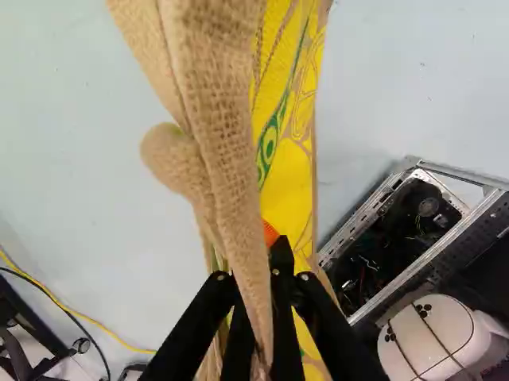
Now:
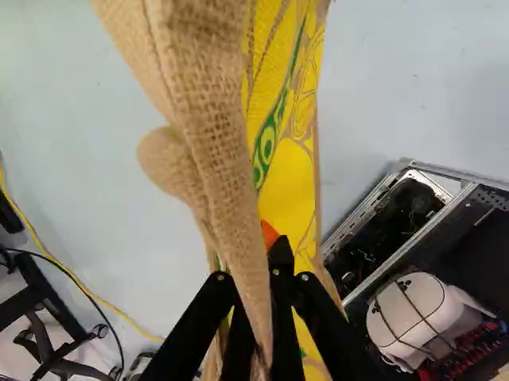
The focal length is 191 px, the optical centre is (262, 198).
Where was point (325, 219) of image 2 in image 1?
[322, 221]
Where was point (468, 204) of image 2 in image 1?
[493, 214]
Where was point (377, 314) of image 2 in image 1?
[392, 344]
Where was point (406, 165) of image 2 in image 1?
[413, 164]
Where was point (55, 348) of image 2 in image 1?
[33, 365]
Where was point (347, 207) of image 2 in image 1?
[346, 209]
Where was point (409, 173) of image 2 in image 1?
[416, 173]
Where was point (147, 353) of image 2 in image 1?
[134, 366]
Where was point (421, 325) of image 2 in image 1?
[447, 362]
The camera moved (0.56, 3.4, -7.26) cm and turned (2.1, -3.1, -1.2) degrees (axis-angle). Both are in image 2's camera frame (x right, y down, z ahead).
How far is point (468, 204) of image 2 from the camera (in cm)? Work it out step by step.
In image 1: (493, 214)
Lens distortion: too large to triangulate
Depth: about 35.4 cm
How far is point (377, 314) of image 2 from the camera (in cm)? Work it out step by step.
In image 1: (392, 344)
Lens distortion: small
With the camera's turn undone = (392, 344) rotated by (-2.1, 3.1, 1.2) degrees = (409, 365)
Parallax in y = 365 - 314 = 51 px
Pixels from centre = 365 - 198 = 167 px
Depth = (focal length * move down - pixels from centre * move ahead) / parallax = (191 * 3.4 - 167 * (-7.26)) / 51 = (649.4 - (-1212.42)) / 51 = 1861.82 / 51 = 36.5 cm
